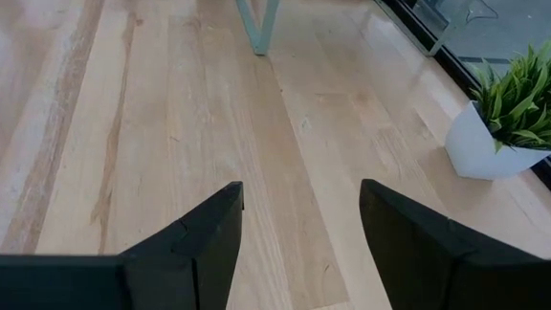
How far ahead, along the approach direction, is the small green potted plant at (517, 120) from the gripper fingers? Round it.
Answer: 17 cm
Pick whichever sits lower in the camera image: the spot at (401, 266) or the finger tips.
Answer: The spot at (401, 266)
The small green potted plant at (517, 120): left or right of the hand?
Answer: Right
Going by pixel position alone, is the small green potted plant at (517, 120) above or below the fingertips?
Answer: Above
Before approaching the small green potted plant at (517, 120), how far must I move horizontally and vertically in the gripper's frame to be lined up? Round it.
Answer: Right by 22 cm, down by 3 cm
